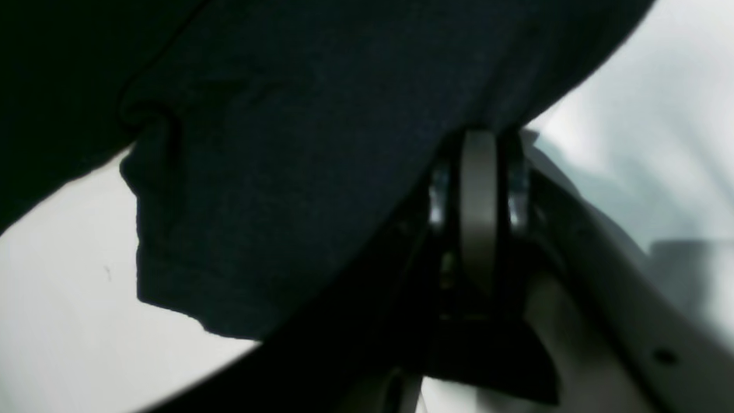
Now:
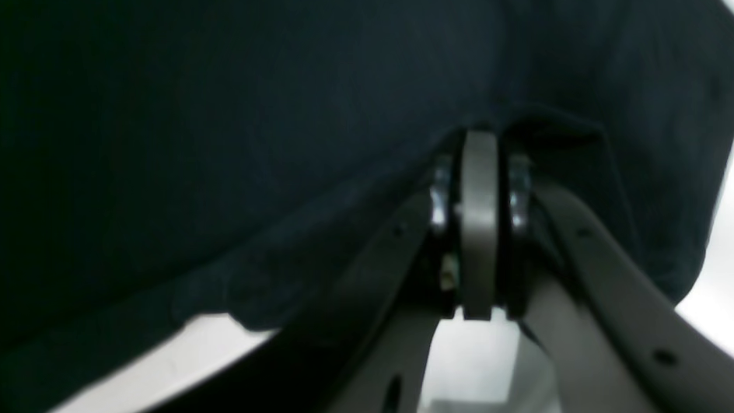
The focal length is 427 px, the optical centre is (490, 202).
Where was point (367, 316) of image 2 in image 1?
on the gripper
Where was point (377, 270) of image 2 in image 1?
on the gripper
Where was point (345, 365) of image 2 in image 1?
on the gripper
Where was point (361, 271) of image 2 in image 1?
on the gripper
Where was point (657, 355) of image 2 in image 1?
on the gripper
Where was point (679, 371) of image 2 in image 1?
on the gripper
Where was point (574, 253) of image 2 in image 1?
on the gripper
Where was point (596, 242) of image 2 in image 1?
on the gripper
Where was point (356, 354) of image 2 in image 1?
on the gripper
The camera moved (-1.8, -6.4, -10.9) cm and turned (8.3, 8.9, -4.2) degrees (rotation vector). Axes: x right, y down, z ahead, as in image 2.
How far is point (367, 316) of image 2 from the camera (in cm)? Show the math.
Same point in image 1: it moves with the camera, so can't triangulate
Depth by eye ≈ 6.5 cm
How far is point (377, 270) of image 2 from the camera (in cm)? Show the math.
Same point in image 1: it moves with the camera, so can't triangulate
Depth by eye ≈ 7.5 cm
